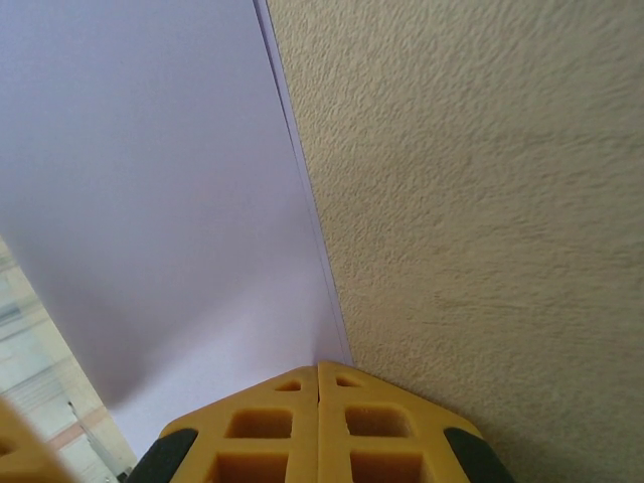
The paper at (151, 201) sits 4.3 inches from the camera.
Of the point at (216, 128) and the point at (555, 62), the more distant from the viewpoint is the point at (216, 128).
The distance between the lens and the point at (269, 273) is 3.5 inches.
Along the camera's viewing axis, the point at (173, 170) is 3.8 inches out.
